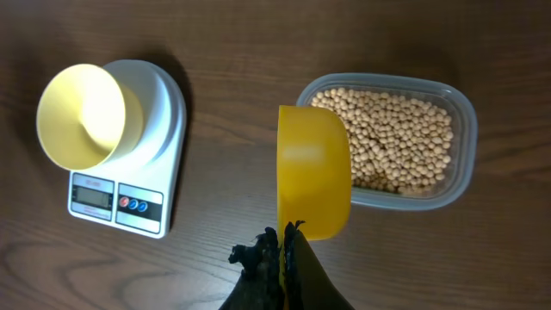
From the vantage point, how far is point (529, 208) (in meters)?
0.290

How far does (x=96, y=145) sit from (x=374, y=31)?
368mm

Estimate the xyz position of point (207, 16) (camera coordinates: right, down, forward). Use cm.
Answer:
(-8.8, -18.3, 37.2)

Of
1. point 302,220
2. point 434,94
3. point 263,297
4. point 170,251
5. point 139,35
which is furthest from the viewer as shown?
point 139,35

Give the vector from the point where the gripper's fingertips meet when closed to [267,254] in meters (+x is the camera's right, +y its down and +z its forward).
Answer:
(-0.001, -0.006, -0.015)

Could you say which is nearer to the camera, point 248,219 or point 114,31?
point 248,219

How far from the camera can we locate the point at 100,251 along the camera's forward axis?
0.387 metres

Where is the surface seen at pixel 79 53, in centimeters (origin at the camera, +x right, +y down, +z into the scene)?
(-28.5, -14.7, 40.9)

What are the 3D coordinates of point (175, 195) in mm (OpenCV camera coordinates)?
(-129, 55, 368)

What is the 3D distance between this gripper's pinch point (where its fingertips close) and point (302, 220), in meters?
0.019

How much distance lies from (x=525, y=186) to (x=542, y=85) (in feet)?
0.354

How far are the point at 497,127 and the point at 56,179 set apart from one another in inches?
22.62

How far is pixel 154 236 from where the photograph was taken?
1.167ft

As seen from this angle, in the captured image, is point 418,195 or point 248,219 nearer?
point 418,195

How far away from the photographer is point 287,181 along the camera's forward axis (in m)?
0.107

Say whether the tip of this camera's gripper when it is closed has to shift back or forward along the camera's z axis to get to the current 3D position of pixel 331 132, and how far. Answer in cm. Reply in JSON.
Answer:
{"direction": "forward", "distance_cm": 1.9}

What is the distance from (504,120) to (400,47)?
0.136 metres

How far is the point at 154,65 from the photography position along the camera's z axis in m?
0.354

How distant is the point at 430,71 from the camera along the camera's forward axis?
1.032 ft

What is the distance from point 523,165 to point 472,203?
0.065 m

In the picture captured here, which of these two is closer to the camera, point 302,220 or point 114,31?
point 302,220

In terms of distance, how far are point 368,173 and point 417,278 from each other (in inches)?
5.57

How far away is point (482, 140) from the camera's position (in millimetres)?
301

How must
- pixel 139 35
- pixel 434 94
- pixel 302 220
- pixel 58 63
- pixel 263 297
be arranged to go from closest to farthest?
pixel 263 297
pixel 302 220
pixel 434 94
pixel 139 35
pixel 58 63

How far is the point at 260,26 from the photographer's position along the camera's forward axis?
357 mm

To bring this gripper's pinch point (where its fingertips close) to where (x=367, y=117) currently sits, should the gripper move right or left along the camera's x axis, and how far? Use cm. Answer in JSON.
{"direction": "right", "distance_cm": 9.4}

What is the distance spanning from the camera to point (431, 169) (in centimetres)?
26.3
